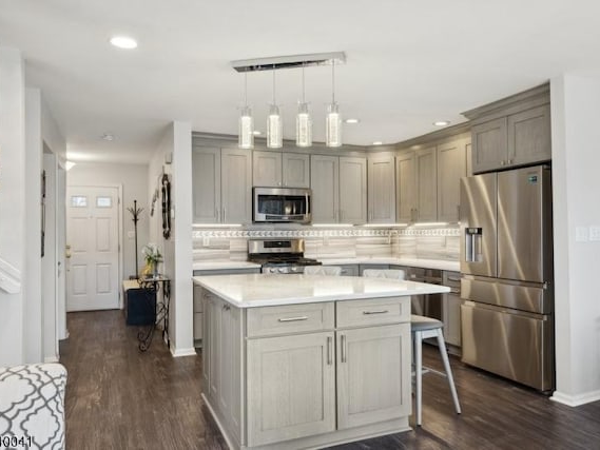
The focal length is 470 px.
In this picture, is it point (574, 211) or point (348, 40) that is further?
point (574, 211)

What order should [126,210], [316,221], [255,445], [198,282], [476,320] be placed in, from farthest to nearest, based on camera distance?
[126,210] > [316,221] > [476,320] > [198,282] > [255,445]

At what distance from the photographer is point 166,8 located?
7.93 ft

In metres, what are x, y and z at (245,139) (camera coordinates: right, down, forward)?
(-0.33, -0.51, 2.80)

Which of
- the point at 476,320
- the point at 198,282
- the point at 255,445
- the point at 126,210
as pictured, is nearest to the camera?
the point at 255,445

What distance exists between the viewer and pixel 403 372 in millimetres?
2861

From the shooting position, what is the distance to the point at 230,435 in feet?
9.06

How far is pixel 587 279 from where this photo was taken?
3.43 meters

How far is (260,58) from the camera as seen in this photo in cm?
307

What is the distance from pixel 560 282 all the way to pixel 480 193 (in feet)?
3.41

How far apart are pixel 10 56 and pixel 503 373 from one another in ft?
14.2

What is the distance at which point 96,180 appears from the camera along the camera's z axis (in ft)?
25.7

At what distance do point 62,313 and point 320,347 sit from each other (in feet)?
14.0

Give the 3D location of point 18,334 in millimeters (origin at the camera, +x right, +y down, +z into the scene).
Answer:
(-1801, 702, 3045)

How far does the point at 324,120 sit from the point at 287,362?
291 cm

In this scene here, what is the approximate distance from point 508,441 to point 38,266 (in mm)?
3771

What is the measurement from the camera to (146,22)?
2.58 m

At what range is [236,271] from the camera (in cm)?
528

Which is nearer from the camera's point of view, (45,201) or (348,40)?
(348,40)

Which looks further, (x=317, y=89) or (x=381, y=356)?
(x=317, y=89)

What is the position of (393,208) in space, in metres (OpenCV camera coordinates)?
(1.25, -0.22, 6.15)

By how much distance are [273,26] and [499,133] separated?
236cm

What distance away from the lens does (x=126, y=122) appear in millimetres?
4949
